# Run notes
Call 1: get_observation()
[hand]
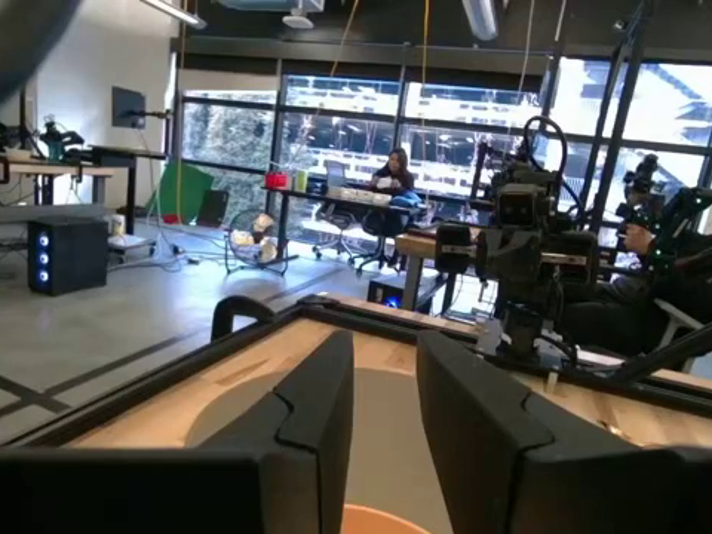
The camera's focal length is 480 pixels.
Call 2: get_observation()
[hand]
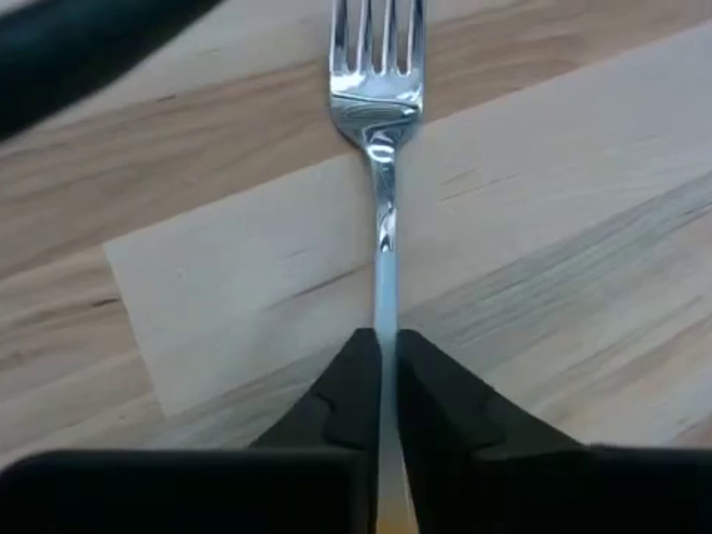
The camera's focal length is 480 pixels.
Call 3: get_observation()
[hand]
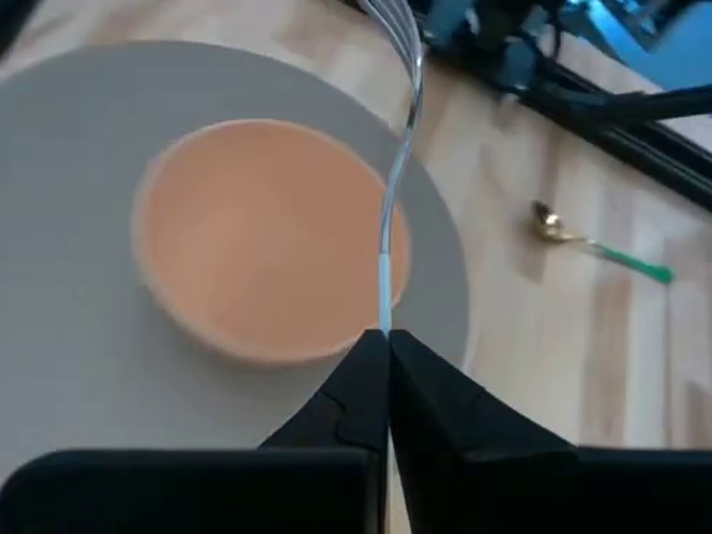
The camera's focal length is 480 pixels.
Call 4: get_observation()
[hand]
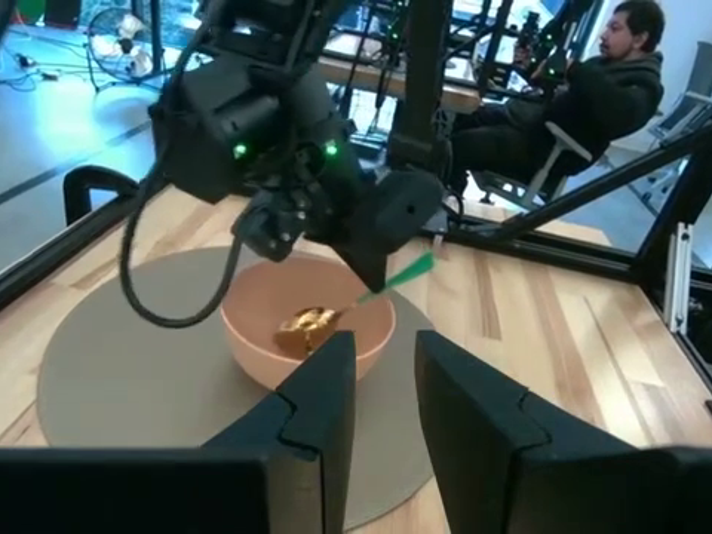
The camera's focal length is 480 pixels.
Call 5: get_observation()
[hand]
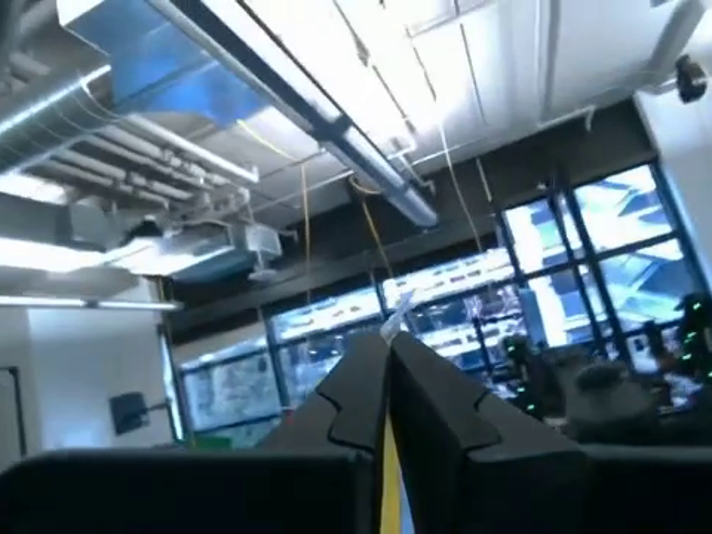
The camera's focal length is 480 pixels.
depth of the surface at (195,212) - 4.00 m.
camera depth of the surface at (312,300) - 4.56 m.
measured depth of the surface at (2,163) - 2.22 m.
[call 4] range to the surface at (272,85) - 0.30 m.
